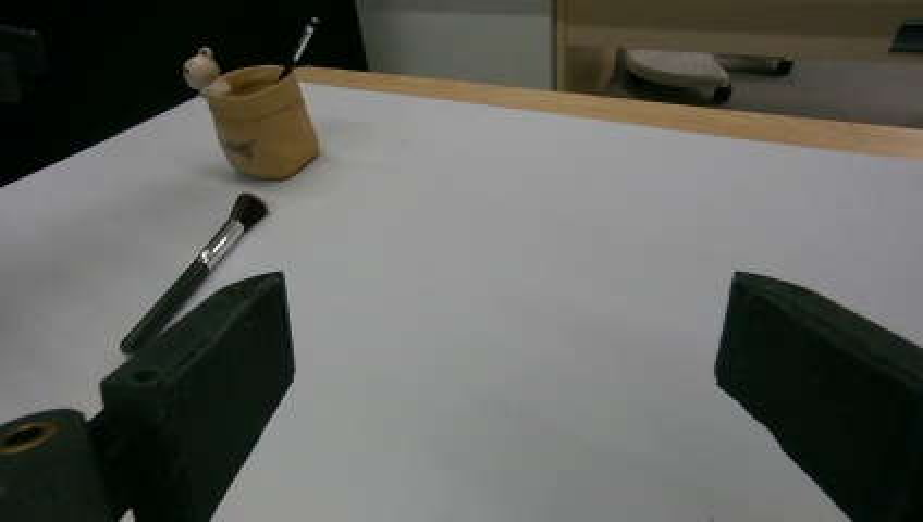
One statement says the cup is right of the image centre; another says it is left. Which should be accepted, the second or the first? the second
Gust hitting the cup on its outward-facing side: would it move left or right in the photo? right
